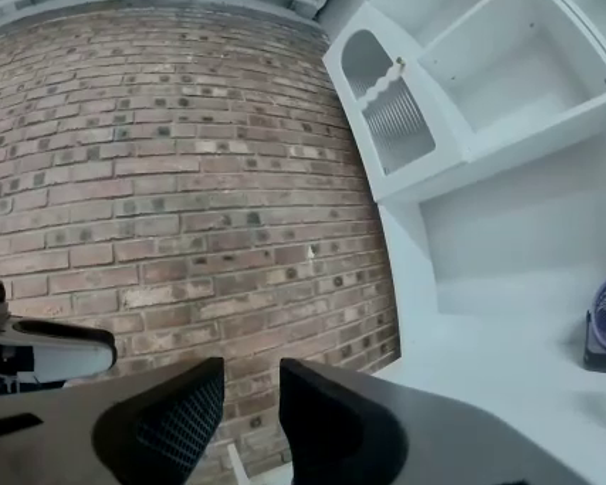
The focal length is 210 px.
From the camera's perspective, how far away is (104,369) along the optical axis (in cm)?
10.5

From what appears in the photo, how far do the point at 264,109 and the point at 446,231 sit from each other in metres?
0.808

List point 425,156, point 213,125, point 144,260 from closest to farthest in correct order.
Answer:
1. point 144,260
2. point 425,156
3. point 213,125

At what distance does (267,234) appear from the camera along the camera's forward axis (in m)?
0.627

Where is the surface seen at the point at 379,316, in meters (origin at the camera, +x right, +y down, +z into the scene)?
(0.300, 0.278, 0.807)

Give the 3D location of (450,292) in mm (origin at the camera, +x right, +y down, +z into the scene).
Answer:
(583, 184, 789)

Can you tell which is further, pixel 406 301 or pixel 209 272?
pixel 406 301

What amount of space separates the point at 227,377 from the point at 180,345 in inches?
6.13

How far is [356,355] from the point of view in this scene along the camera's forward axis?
719 millimetres

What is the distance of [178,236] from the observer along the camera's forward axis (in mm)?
491

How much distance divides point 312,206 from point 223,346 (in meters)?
0.518

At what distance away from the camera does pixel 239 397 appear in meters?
0.486

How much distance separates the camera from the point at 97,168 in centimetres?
40.0

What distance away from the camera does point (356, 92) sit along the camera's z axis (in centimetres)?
69.0

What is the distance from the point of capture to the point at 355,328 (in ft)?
2.412

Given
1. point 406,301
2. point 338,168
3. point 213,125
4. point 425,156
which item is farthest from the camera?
point 338,168

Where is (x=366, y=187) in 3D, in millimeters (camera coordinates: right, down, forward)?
(269, -226, 906)

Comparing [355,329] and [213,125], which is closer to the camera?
[213,125]

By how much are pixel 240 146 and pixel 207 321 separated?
0.536 meters

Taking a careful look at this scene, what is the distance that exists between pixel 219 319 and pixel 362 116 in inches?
30.46

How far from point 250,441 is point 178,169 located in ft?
2.705

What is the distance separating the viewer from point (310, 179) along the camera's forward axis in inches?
29.69

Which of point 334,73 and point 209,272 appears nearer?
point 209,272
